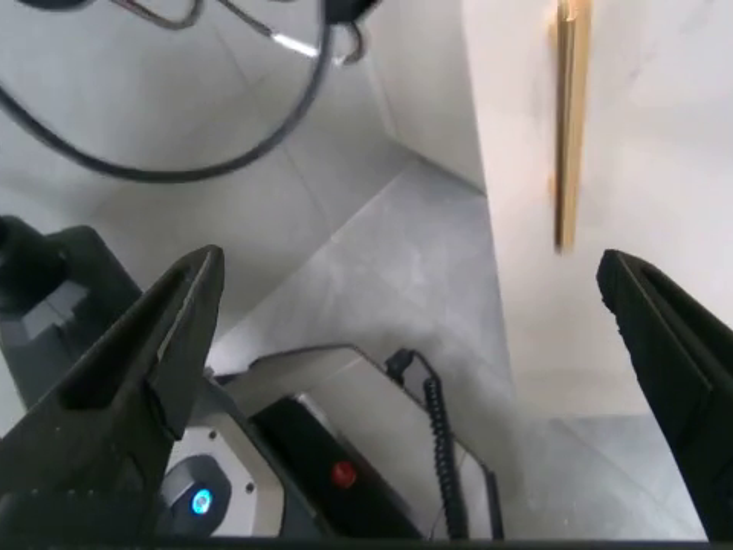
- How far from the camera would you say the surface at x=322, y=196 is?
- roughly 40.8 inches
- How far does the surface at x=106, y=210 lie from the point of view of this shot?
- roughly 30.2 inches
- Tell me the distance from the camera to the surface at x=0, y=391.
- roughly 30.4 inches
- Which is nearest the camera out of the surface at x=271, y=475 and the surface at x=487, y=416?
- the surface at x=271, y=475
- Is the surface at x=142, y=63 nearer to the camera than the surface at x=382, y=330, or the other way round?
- the surface at x=142, y=63
